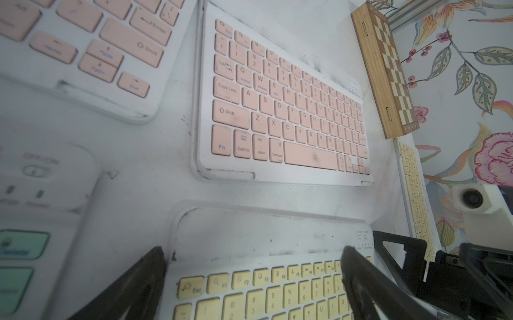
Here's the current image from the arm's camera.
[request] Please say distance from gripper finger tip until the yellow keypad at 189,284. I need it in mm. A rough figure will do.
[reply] The gap is 38 mm.
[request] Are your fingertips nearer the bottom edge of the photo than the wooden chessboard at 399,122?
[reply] Yes.
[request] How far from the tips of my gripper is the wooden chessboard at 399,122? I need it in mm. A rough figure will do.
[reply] I'd put it at 356 mm.
